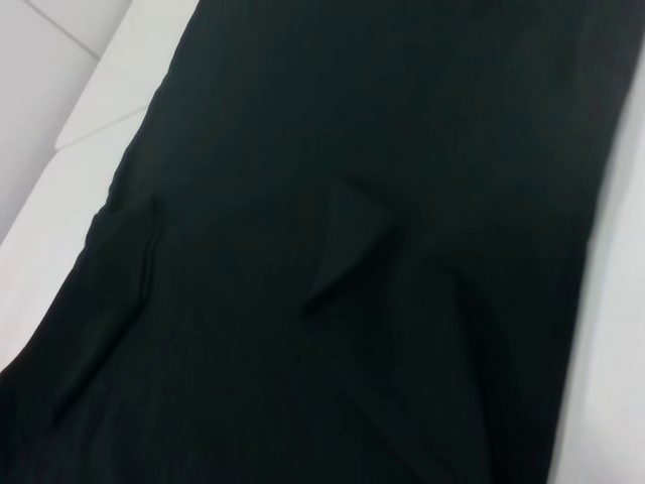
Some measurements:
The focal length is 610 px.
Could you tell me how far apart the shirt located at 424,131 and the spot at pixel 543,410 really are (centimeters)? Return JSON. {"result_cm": 16.1}
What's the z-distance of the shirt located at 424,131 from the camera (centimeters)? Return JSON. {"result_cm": 32.9}
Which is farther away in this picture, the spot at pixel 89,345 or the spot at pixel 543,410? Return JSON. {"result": "spot at pixel 89,345"}
